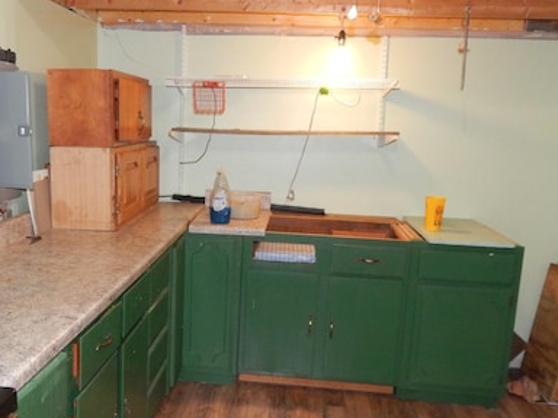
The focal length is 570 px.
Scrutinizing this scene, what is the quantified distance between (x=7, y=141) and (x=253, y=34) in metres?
1.86

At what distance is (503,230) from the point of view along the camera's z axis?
3637 millimetres

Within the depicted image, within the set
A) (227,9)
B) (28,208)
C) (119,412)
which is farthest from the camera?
(227,9)

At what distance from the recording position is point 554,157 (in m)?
3.59

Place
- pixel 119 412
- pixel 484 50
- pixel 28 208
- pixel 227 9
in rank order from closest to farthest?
pixel 119 412, pixel 28 208, pixel 227 9, pixel 484 50

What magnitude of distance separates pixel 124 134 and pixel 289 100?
3.90 feet

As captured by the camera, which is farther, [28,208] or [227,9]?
[227,9]

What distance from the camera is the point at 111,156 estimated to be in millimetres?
2531

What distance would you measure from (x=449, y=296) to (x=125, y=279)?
1850 millimetres

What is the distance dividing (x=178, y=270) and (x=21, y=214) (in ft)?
2.68

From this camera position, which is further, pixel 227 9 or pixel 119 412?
pixel 227 9

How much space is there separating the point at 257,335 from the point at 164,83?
165 centimetres

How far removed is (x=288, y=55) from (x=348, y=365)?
186 centimetres

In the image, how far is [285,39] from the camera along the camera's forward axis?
3.53 metres

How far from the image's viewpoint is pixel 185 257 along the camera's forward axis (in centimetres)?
300

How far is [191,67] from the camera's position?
11.6ft

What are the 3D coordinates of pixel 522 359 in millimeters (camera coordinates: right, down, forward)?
(1492, 934, 3676)

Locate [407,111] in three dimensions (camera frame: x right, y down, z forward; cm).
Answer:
(77, -59, 357)

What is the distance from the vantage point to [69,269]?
1915 millimetres

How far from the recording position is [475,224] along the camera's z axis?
138 inches

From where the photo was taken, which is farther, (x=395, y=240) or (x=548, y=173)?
(x=548, y=173)

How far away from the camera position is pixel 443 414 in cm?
305

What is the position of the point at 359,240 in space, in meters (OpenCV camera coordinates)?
(0.41, 0.17, 3.03)
